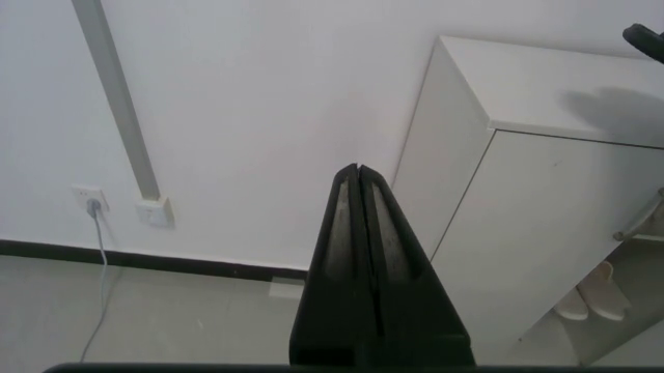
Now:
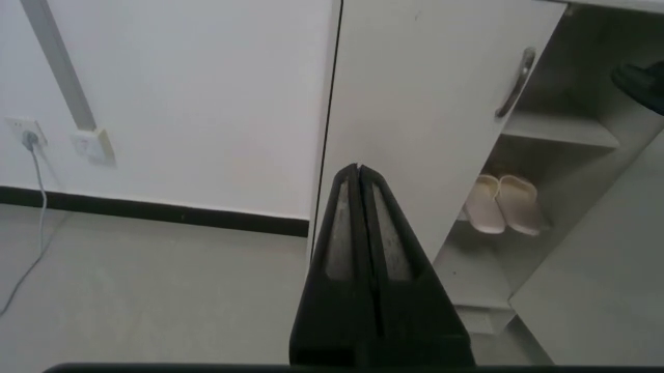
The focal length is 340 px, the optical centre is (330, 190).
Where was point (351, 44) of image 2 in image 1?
[491, 196]
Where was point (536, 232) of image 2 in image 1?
[620, 317]
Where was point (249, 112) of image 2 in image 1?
[319, 185]
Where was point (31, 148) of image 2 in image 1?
[94, 215]
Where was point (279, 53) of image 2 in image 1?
[358, 135]
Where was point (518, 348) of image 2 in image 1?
out of view
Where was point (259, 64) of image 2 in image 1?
[336, 145]
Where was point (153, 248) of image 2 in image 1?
[211, 306]
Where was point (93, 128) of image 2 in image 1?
[157, 198]
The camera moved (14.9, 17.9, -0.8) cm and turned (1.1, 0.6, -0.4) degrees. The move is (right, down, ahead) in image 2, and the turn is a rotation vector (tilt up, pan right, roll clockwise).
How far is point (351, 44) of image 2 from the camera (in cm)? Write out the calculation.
In image 1: (491, 196)
Lens distortion: small
With the camera's turn undone = (491, 196) rotated by (-1.1, -0.6, 0.4) degrees = (487, 204)
Disparity in y = 204 − 44 = 160 px
Pixels from centre = 204 − 190 = 14 px
Depth = (focal length × move down − pixels from centre × move ahead) / disparity = (340 × 17.9 − 14 × (-0.8)) / 160 = (6086 − (-11.2)) / 160 = 6097.2 / 160 = 38.1 cm
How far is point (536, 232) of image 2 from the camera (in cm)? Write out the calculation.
In image 1: (620, 317)
Lens distortion: small
With the camera's turn undone = (620, 317) rotated by (-1.1, -0.6, 0.4) degrees = (615, 325)
Disparity in y = 325 − 232 = 93 px
Pixels from centre = 325 − 190 = 135 px
Depth = (focal length × move down − pixels from centre × move ahead) / disparity = (340 × 17.9 − 135 × (-0.8)) / 93 = (6086 − (-108)) / 93 = 6194 / 93 = 66.6 cm
